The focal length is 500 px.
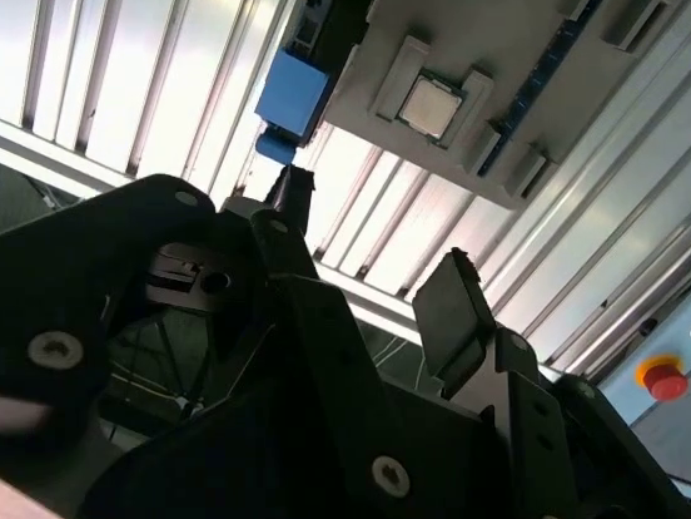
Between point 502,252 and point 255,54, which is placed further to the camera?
point 502,252

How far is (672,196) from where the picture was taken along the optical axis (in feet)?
1.222

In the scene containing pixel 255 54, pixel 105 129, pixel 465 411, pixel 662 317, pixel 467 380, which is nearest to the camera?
pixel 465 411

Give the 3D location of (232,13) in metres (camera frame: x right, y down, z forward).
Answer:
(-0.074, -0.160, 0.322)

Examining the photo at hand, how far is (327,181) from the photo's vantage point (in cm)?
37.9

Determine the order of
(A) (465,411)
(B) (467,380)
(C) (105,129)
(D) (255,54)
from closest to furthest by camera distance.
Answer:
(A) (465,411) → (B) (467,380) → (D) (255,54) → (C) (105,129)

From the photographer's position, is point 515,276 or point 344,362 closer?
point 344,362

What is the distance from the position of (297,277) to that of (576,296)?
389 millimetres

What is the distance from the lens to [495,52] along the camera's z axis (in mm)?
319

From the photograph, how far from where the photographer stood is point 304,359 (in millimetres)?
77

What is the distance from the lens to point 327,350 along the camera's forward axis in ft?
0.261

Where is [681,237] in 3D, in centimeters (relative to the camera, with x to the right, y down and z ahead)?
(26.6, -1.7, 39.0)

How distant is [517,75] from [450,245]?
13.6 cm

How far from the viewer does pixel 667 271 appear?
406 mm

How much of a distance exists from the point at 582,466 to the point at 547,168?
10.60 inches

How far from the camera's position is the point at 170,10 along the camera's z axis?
323 mm

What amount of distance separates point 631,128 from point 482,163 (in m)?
0.113

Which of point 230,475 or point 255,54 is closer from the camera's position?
point 230,475

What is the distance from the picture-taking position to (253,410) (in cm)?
7.2

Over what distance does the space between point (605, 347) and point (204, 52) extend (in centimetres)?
41.5

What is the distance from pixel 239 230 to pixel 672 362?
1.390ft

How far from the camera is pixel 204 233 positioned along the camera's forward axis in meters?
0.103

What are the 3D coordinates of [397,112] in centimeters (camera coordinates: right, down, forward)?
(3.5, -10.0, 33.8)
